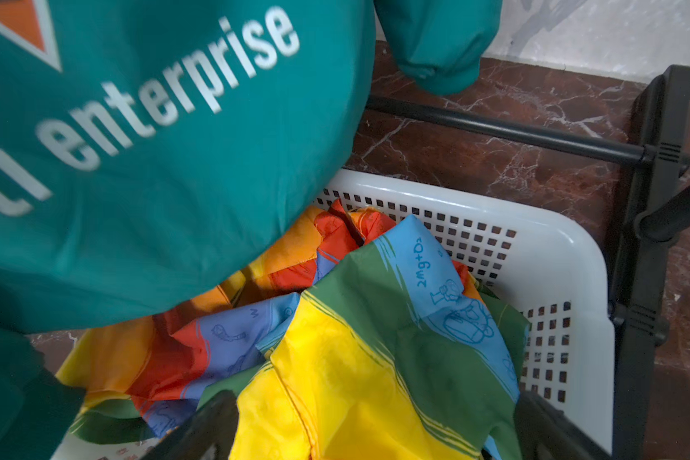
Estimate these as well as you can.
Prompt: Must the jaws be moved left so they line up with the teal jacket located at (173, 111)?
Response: yes

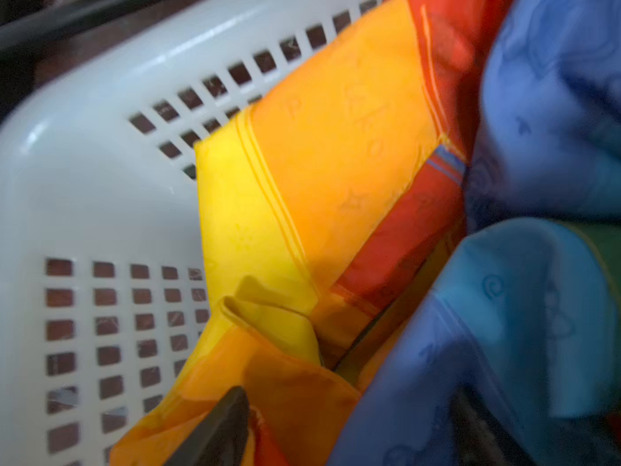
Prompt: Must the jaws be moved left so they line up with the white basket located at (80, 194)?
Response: yes

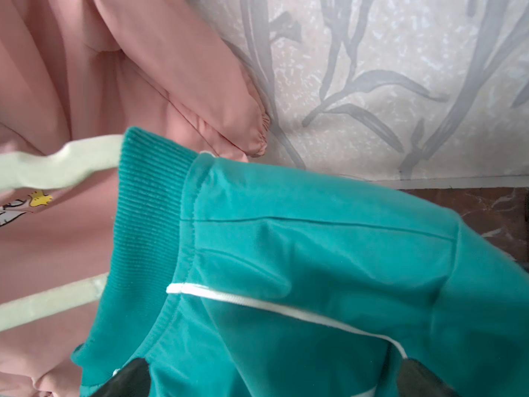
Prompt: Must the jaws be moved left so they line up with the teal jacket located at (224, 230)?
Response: yes

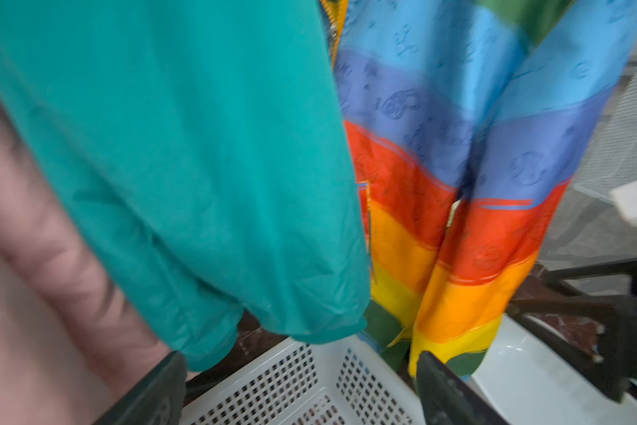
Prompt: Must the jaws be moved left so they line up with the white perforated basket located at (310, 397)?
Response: no

